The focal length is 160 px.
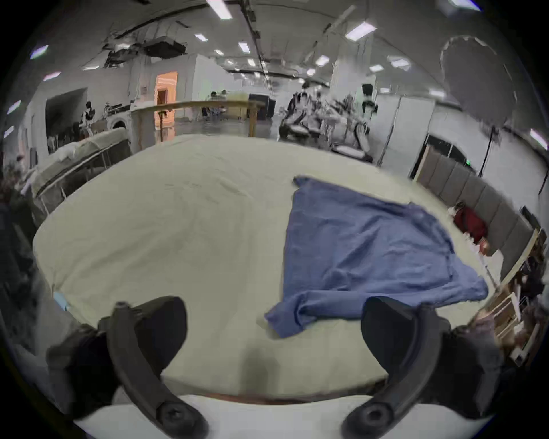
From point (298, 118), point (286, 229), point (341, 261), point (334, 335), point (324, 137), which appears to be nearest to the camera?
point (334, 335)

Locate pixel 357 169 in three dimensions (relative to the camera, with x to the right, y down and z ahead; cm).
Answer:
(44.8, -27.2, 77.9)

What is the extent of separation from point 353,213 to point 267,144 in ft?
2.279

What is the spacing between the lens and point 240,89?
5.715 meters

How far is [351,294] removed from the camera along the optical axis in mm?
173

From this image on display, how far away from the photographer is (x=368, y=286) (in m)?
0.205

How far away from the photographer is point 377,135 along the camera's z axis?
298.7 cm

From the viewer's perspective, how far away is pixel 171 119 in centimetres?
516.6

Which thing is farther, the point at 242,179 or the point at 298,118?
the point at 298,118

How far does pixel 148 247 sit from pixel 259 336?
8.27 inches

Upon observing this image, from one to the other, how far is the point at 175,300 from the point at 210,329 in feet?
0.342

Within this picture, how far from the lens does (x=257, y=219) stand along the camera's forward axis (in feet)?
1.002

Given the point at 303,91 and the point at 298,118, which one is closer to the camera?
the point at 303,91

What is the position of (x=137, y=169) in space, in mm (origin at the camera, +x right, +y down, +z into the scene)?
(-491, -180, 428)

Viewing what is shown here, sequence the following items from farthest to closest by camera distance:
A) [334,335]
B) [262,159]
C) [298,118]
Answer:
[298,118]
[262,159]
[334,335]

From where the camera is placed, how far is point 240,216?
0.306 meters

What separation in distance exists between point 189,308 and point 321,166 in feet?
2.278

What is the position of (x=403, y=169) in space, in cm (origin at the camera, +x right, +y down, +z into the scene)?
(233.8, -91.9, 223.7)

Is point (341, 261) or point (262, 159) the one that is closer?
point (341, 261)

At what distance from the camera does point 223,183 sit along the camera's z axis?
40.8cm

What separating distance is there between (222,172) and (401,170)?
10.504 ft

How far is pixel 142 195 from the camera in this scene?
1.024 feet

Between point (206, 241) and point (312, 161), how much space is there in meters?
0.631
